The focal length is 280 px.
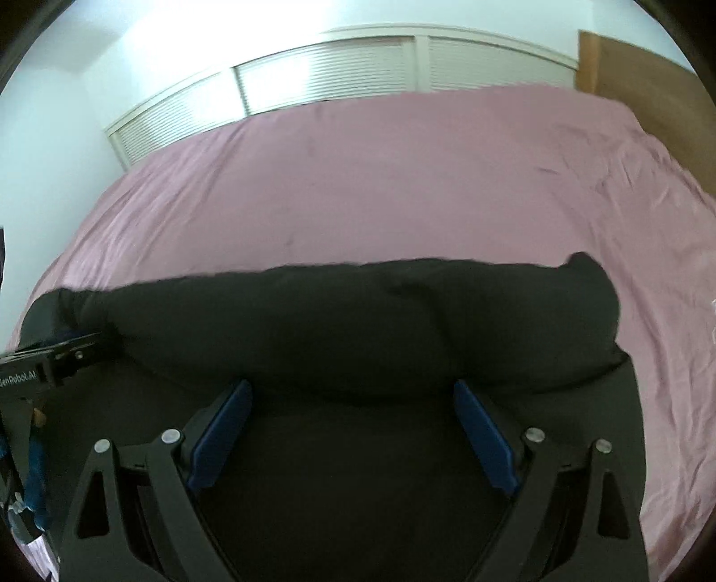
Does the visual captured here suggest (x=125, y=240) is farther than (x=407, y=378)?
Yes

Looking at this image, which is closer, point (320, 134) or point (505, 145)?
point (505, 145)

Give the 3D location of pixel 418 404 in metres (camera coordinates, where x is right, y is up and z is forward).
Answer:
(0.030, -0.050, 0.124)

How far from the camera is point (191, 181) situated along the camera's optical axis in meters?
0.474

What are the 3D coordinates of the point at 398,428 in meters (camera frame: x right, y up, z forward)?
(0.021, -0.060, 0.119)

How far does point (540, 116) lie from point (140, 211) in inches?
33.93

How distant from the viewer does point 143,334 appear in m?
0.134

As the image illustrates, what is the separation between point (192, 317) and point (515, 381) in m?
0.167

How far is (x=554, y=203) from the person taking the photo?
23.2cm

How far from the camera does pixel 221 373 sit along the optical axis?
0.414 feet

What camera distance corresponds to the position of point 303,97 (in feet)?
3.042

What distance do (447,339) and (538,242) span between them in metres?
0.172

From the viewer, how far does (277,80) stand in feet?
2.794

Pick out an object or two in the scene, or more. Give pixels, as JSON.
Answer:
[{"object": "wooden panel", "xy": [635, 76]}]

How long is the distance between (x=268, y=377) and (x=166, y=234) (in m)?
0.405

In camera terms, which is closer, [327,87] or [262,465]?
[262,465]

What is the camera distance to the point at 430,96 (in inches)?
17.90

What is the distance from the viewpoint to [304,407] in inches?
5.00
